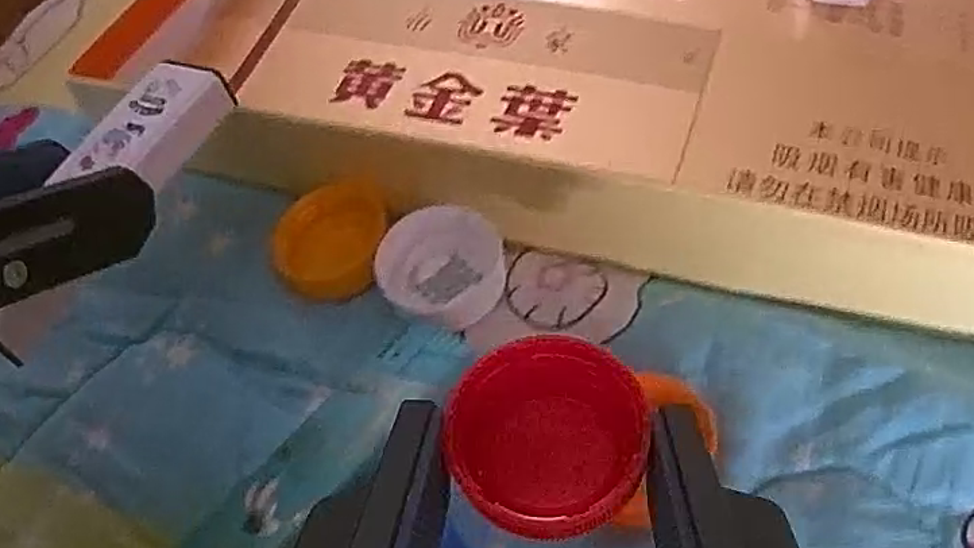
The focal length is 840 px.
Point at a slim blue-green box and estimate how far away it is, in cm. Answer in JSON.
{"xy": [247, 523], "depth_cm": 15.6}
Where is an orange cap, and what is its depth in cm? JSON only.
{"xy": [328, 234], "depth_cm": 20.9}
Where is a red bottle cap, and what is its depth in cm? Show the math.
Location: (547, 450)
Endpoints: (536, 537), (554, 337)
Apparent size = √((554 - 536)² + (537 - 337)²) = 201 px
Physical size ≈ 3.0 cm
Distance from the camera = focal length × physical size / apparent size = 840 × 3.0 / 201 = 12.5 cm
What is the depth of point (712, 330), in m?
0.184
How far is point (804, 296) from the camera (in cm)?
18.4
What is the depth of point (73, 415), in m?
0.187
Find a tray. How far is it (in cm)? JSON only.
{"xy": [839, 293], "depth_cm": 18.0}
